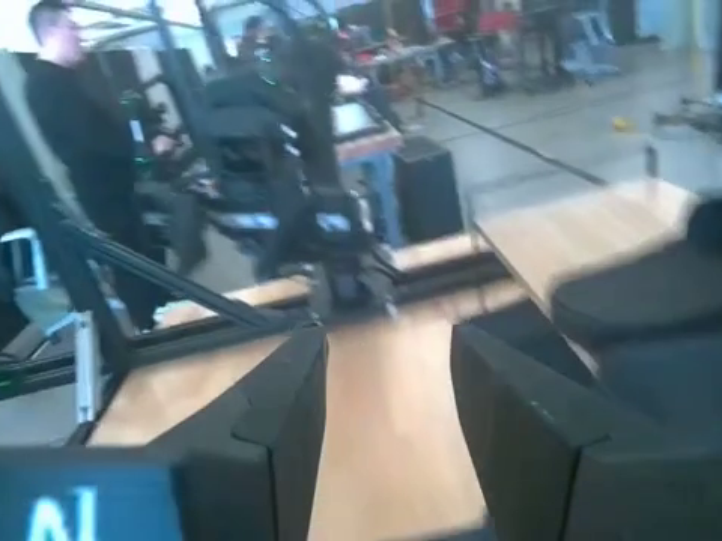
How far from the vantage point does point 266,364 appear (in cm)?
8.2

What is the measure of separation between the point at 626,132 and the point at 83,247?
384.0 cm

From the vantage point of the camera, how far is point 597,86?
475.0 centimetres

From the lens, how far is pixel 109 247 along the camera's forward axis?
645 mm

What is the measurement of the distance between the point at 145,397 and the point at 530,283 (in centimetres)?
52.4

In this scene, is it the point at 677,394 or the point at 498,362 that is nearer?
the point at 498,362

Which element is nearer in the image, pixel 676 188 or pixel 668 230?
pixel 668 230

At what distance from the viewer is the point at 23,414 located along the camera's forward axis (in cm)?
67.9

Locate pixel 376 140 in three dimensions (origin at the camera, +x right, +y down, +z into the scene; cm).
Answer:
(6.1, -51.1, 191.8)

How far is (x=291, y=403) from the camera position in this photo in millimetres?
68

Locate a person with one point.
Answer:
(66,111)

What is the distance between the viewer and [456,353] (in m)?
0.10

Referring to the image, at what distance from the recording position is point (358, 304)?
70.3 cm

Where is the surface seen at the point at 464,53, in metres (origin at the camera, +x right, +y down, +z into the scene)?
(0.999, -2.110, 4.736)

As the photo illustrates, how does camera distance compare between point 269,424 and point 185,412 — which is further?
point 185,412

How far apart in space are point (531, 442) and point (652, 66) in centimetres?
583.7

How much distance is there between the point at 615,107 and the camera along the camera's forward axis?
4.17 metres

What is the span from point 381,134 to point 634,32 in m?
4.28
